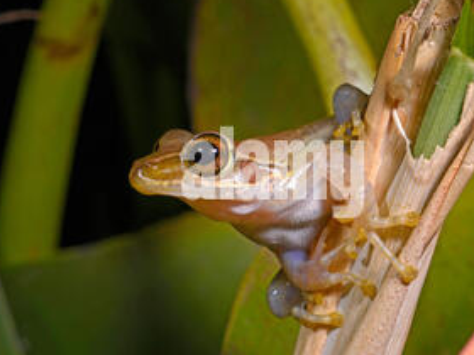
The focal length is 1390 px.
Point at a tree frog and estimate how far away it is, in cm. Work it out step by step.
Position in the image: (266, 213)
Opposite edges: (170, 131), (369, 288)
Span in the image = sqrt((369 - 170)**2 + (288 - 131)**2) = 253 px
True span ~ 3.4 cm
Depth = focal length * true span / span in the image = 1390 * 3.4 / 253 = 18.7 cm
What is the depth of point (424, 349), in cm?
22.6
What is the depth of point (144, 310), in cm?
27.3
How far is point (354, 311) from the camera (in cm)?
18.1
